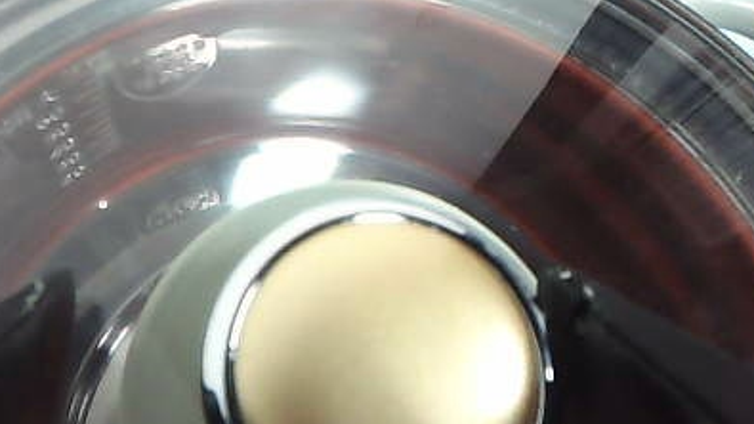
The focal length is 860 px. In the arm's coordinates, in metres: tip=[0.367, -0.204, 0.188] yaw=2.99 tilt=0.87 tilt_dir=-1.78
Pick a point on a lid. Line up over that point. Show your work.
Lid: pixel (189, 60)
Spot straight below the gripper: (307, 294)
Offset right in the image ~ -0.025 m
Offset up in the image ~ 0.080 m
Image right, in the arm's axes = (cos(yaw), sin(yaw)) = (cos(2.99), sin(2.99)) = (-0.989, 0.151)
Image up, in the arm's axes = (-sin(yaw), cos(yaw)) = (-0.151, -0.989)
Move = offset right * image right + offset up * image up = -0.025 * (-0.989, 0.151) + 0.080 * (-0.151, -0.989) = (0.013, -0.083) m
Goal = tip + move = (0.367, -0.204) + (0.013, -0.083) = (0.380, -0.287) m
Distance to move = sqrt(0.013**2 + (-0.083)**2) = 0.084 m
Lined up before the move (within 0.02 m)? 0.084 >= 0.02, so no
